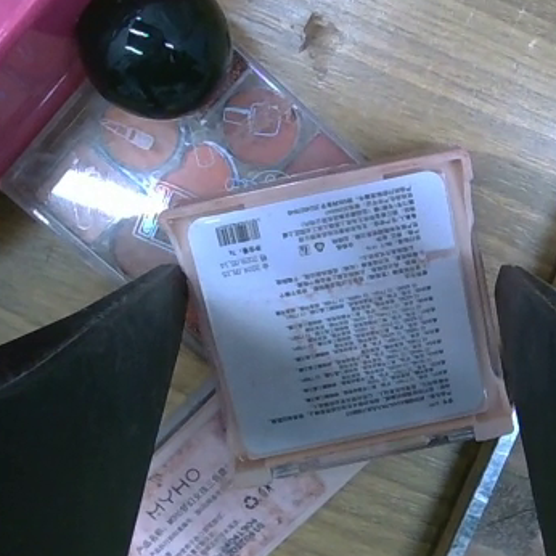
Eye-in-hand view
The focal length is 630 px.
Side to side, the width of the square peach plastic compact at pixel (349, 325) is about 6.5 centimetres.
The distance between the lens and the square peach plastic compact at pixel (349, 325) is 14.5 centimetres.
